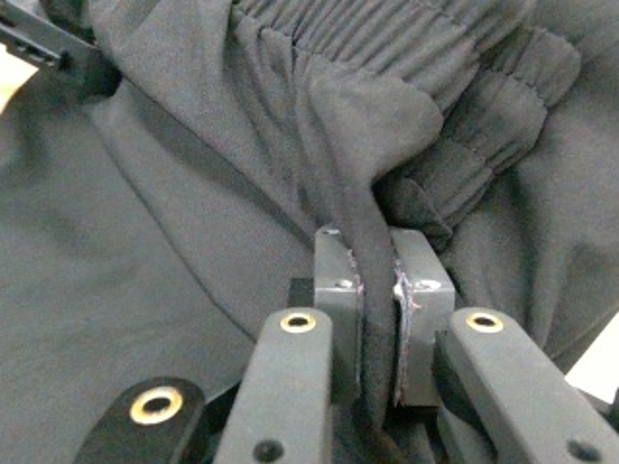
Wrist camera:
Seen from the camera, the gathered waistband at pixel (465,58) lies at a depth of 8.9 cm.
The spot at (602,236) lies at roughly 9.0 cm from the camera.
The spot at (211,269) sits 13.6 cm from the camera.
The distance from the camera to the spot at (289,229) is 12.3 cm.
The distance between the lens and the spot at (391,290) is 8.1 cm.
Subtracting the depth of the spot at (521,29) from that of the spot at (155,68) gives 3.0 cm.
